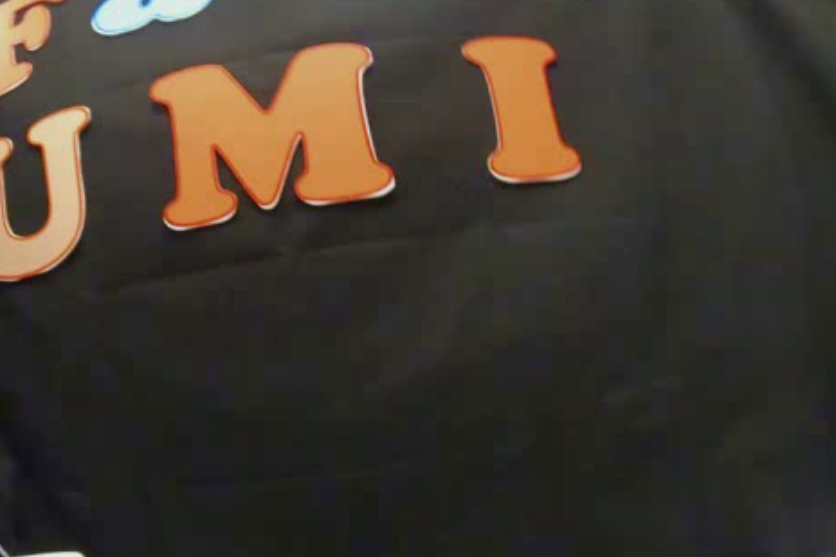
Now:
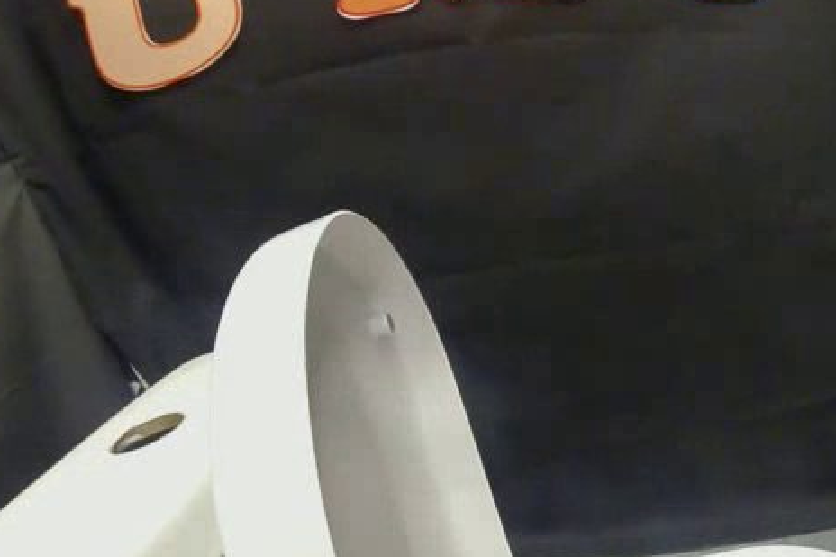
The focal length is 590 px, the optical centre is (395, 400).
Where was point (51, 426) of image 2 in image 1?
out of view
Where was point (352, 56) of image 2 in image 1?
[180, 264]
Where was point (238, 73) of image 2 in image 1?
[81, 275]
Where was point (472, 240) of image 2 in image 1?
[277, 444]
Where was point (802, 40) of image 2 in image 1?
[624, 217]
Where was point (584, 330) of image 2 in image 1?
[386, 526]
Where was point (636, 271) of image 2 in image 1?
[434, 470]
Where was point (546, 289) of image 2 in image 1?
[347, 489]
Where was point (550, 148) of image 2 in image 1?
[349, 357]
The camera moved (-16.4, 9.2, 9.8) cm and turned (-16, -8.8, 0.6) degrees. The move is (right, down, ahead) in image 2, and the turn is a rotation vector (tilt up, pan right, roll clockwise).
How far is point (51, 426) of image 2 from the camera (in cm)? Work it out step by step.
Same point in image 1: out of view, so can't triangulate
Estimated depth ≈ 89.1 cm
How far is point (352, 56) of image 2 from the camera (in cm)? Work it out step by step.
Same point in image 1: (180, 264)
Lens distortion: too large to triangulate
Estimated depth ≈ 73.8 cm
